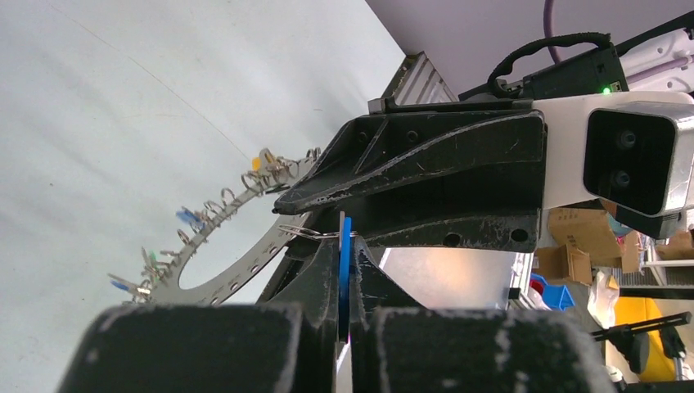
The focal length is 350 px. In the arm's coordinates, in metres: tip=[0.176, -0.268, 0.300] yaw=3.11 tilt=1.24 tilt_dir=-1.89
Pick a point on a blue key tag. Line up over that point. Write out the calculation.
Blue key tag: pixel (344, 262)
Spot straight below the gripper: (169, 273)
Error right in the picture ≈ -0.025 m (as if seen from straight overhead; perspective puts the point's pixel right of the landing spot)
Error up in the picture ≈ -0.012 m (as if seen from straight overhead; perspective puts the point's pixel above the landing spot)
Picture right, in the arm's axes = (cos(yaw), sin(yaw)) = (cos(3.11), sin(3.11)) = (-1.000, 0.032)
Picture up, in the arm's axes = (-sin(yaw), cos(yaw)) = (-0.032, -1.000)
Move = error right · picture right + error up · picture up = -0.025 · (-1.000, 0.032) + (-0.012) · (-0.032, -1.000) = (0.025, 0.011) m
New position = tip + move = (0.176, -0.268) + (0.025, 0.011) = (0.201, -0.257) m
Distance to move = √(0.025² + 0.011²) = 0.027 m
Lined up before the move (within 0.02 m)? 0.027 ≥ 0.02, so no
